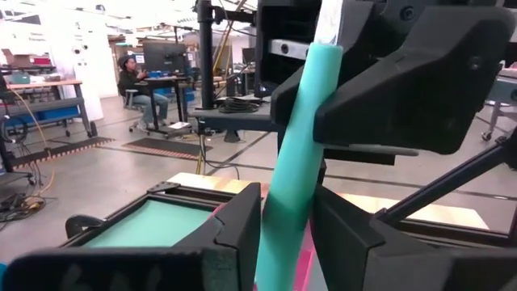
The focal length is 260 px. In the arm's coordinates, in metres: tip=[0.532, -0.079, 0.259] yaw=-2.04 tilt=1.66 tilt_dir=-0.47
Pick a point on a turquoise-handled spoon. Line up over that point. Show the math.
Turquoise-handled spoon: pixel (292, 162)
Where the gripper would land: (284, 193)
Offset right in the image ≈ 0.001 m
Offset up in the image ≈ -0.012 m, ignoring height (the point only appears above the landing spot because of the viewpoint)
Image right, in the arm's axes = (cos(yaw), sin(yaw)) = (cos(-2.04), sin(-2.04)) = (-0.452, -0.892)
Image up, in the arm's axes = (-sin(yaw), cos(yaw)) = (0.892, -0.452)
Move = offset right × image right + offset up × image up = 0.001 × (-0.452, -0.892) + (-0.012) × (0.892, -0.452) = (-0.011, 0.005) m
Goal = tip + move = (0.532, -0.079) + (-0.011, 0.005) = (0.521, -0.074) m
Distance to move = √((-0.011)² + 0.005²) = 0.012 m
Lined up already (within 0.02 m)? 0.012 < 0.02, so yes
